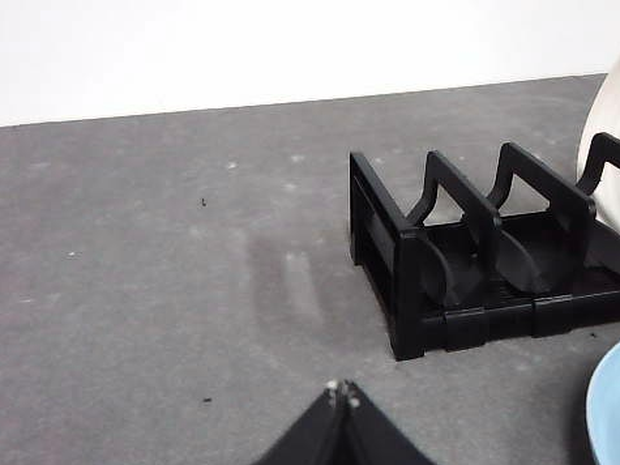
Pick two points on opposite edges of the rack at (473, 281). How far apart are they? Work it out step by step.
Real size ≈ 10.9 cm
Edge pixels: (533, 156), (562, 333)
Size in the image = √((562 - 533)² + (333 - 156)²) = 179 px
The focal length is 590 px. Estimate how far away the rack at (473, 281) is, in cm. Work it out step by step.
Distance = focal length · real size / size in the image = 590 · 10.9 / 179 = 35.9 cm
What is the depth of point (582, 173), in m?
0.428
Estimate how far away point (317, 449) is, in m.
0.097
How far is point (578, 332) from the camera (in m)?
0.345
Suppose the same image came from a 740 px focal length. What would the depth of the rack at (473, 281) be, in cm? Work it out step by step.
Distance = focal length · real size / size in the image = 740 · 10.9 / 179 = 45.1 cm
